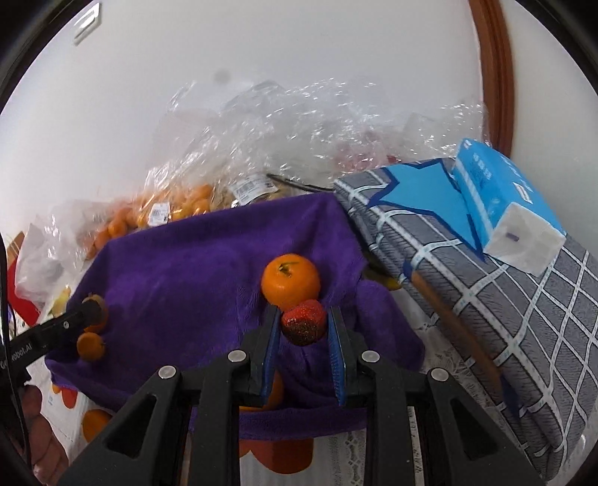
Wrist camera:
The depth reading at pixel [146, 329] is 0.169 metres.
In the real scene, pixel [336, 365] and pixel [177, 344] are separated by 0.143 metres, point to point.
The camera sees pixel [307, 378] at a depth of 0.124 metres.
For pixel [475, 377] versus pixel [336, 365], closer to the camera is pixel [336, 365].
